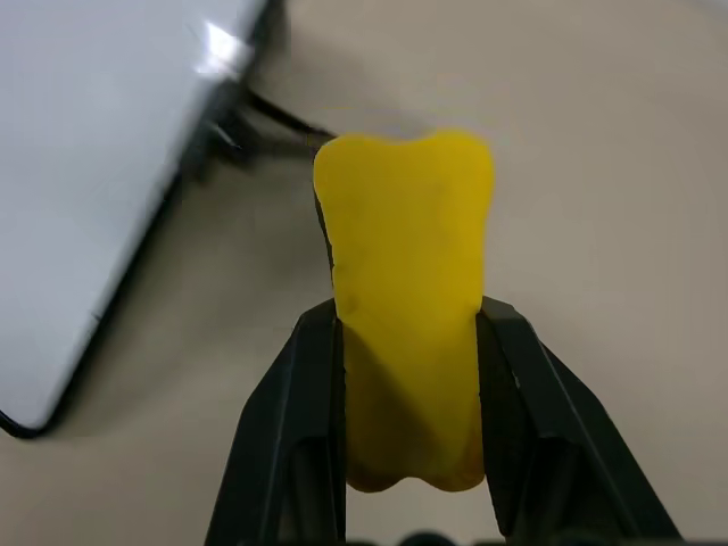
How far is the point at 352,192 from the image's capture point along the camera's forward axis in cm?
8.9

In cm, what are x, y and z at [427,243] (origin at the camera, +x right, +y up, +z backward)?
(1.3, 0.6, -8.8)

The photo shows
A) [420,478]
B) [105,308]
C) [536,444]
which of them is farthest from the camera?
[105,308]

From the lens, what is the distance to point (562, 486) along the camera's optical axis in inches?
2.50

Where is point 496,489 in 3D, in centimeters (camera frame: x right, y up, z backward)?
(2.4, -3.7, -7.6)

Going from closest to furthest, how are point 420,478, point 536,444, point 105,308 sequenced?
point 536,444 → point 420,478 → point 105,308

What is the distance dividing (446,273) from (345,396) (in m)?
0.030

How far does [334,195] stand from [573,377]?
0.174ft

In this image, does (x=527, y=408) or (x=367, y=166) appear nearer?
(x=527, y=408)

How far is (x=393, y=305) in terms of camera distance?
0.085 m

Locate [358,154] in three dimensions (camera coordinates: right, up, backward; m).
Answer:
(0.000, 0.024, -0.090)

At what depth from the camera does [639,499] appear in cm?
5.6

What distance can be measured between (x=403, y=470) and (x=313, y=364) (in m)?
0.031

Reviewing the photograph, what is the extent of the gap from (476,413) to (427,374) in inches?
0.47

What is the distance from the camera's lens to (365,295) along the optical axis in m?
0.085

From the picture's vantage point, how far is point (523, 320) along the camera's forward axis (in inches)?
3.21

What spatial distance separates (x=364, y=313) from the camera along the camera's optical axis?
0.085 meters

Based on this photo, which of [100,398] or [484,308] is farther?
[100,398]

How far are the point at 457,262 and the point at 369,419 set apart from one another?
0.034 meters

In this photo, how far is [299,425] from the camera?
6.2 cm

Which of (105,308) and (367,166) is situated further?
(105,308)

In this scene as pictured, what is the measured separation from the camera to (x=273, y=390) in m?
0.068

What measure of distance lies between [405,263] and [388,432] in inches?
1.27
